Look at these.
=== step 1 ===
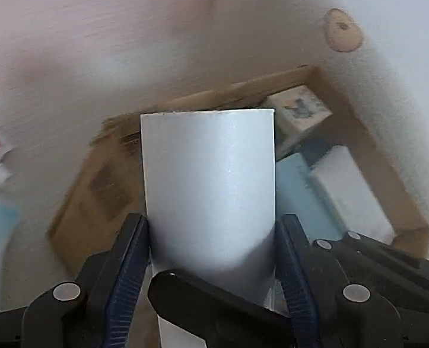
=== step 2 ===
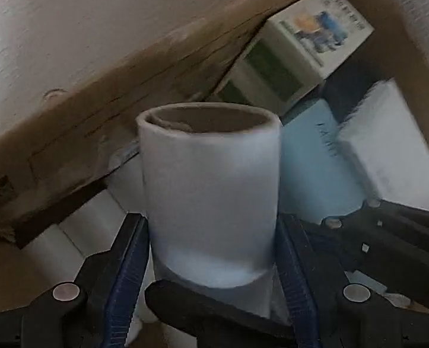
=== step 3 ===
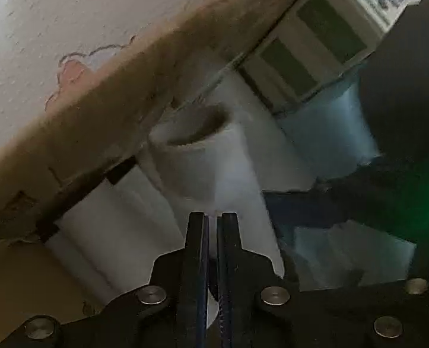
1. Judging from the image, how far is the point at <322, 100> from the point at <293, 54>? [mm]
about 37 millimeters
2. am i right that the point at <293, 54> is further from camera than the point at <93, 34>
no
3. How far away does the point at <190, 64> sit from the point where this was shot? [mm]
about 129 millimeters
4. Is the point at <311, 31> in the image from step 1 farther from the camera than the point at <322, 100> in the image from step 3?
yes
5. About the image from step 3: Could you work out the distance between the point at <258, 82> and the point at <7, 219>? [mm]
about 188 millimeters
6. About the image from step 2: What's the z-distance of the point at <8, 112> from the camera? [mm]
about 262 millimeters
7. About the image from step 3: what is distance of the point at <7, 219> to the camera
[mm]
about 102 millimeters
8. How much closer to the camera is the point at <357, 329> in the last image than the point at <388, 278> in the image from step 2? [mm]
57 millimeters
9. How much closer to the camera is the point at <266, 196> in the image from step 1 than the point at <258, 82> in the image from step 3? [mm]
130 millimeters
